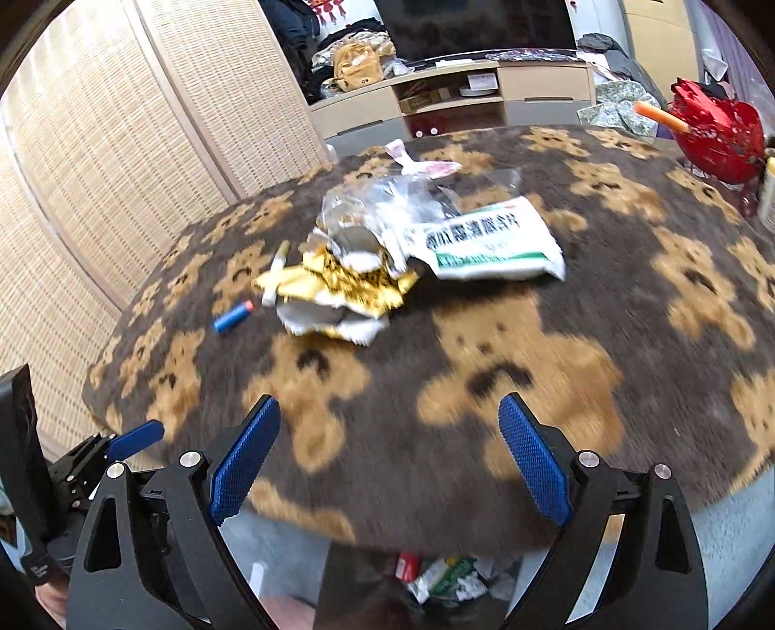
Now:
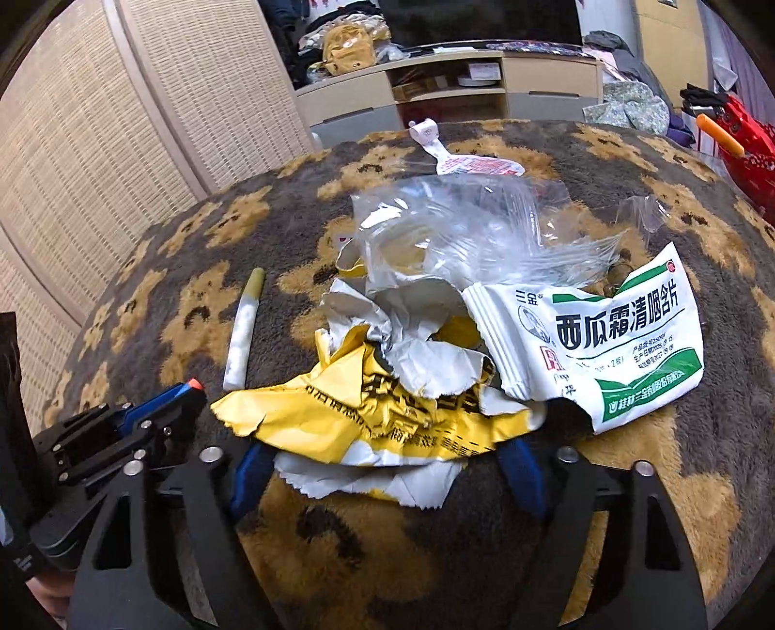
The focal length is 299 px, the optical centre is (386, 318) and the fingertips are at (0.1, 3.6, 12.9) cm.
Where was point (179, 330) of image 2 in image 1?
[228, 283]
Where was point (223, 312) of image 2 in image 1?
[261, 268]
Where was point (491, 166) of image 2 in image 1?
[440, 168]
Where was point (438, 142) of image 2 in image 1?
[405, 154]
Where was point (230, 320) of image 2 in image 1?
[266, 271]
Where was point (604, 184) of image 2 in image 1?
[527, 170]
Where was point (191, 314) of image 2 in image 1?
[237, 273]
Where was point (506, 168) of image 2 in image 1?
[449, 168]
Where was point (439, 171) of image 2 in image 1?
[402, 174]
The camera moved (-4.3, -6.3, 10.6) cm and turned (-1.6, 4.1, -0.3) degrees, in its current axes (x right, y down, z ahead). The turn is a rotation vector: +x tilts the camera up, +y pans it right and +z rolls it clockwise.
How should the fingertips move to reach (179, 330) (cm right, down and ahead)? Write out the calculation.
In image 1: (228, 283)
Lens distortion: too large to triangulate
Estimated depth ≈ 20.8 cm
Right of the camera ≈ -17.4 cm
Down from the camera ≈ 1.0 cm
From the fingertips = (right, down, depth) − fingertips = (-17.4, 1.0, 20.8) − (0.1, 3.6, 12.9) = (-17.5, -2.6, 7.9) cm
Between the fingers? no
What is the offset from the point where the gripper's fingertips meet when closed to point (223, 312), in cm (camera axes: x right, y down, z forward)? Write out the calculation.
In image 1: (261, 268)
Lens distortion: too large to triangulate
Estimated depth ≈ 20.2 cm
Right of the camera ≈ -12.3 cm
Down from the camera ≈ -0.5 cm
From the fingertips = (right, down, depth) − fingertips = (-12.3, -0.5, 20.2) − (0.1, 3.6, 12.9) = (-12.4, -4.1, 7.3) cm
Between the fingers? no
